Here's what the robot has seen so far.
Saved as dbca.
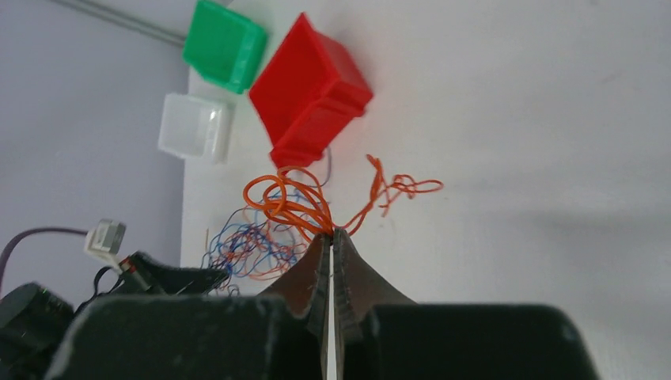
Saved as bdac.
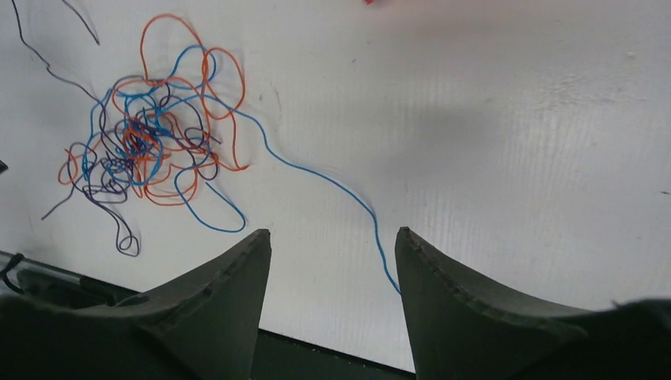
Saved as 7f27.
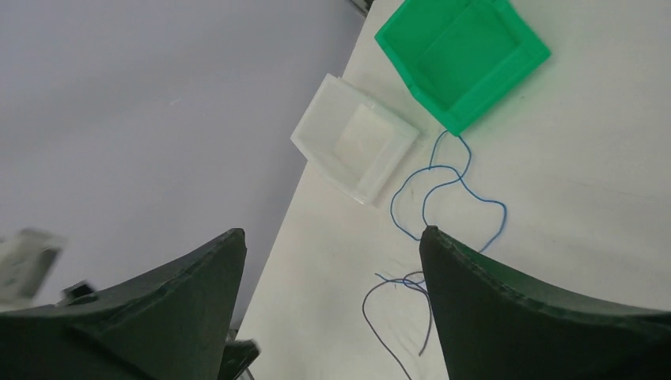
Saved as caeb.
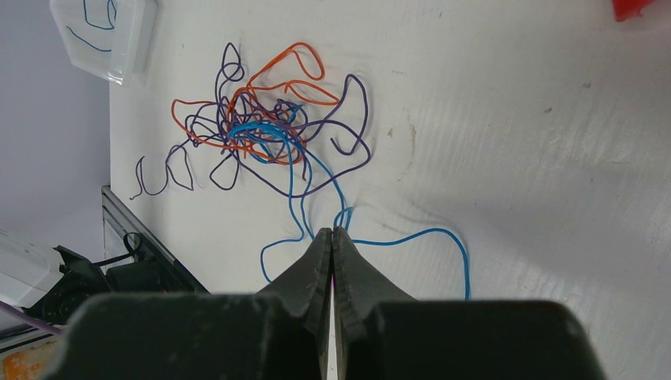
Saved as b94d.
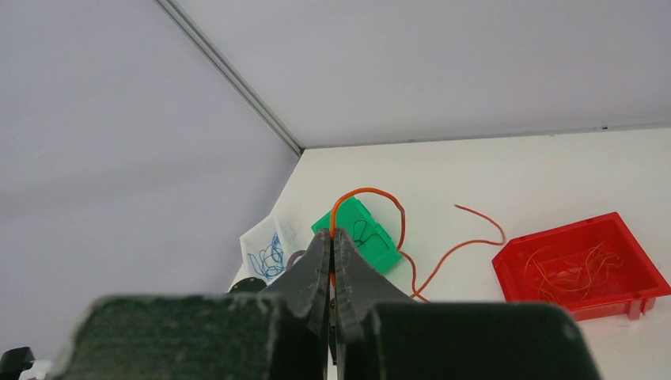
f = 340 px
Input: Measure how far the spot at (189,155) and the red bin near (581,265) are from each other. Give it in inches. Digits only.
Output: 34.2
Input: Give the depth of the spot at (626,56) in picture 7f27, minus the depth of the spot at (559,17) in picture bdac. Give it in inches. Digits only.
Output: 3.8
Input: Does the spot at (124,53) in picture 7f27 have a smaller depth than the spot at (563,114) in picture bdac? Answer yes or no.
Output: No
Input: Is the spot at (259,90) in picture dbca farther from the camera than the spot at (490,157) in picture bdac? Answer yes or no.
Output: Yes
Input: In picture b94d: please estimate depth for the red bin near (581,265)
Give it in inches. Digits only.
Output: 19.4
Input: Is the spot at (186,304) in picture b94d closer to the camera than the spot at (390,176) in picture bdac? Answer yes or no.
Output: Yes
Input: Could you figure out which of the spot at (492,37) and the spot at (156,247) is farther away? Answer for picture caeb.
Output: spot at (156,247)
